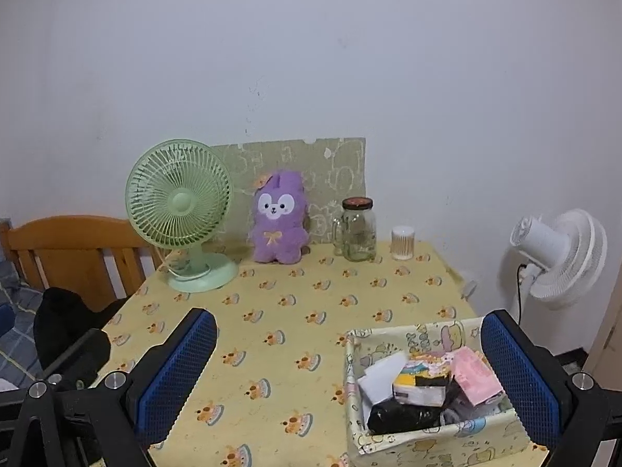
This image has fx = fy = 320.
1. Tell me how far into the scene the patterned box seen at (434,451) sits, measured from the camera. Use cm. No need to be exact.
23 centimetres
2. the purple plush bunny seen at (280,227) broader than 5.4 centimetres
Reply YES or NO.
YES
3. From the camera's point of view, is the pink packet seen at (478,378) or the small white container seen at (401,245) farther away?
the small white container
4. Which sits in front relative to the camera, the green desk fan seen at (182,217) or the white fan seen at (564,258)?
the green desk fan
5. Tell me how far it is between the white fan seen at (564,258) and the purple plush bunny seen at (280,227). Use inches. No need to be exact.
29 inches
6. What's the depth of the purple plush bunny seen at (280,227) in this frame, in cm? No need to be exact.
74 centimetres
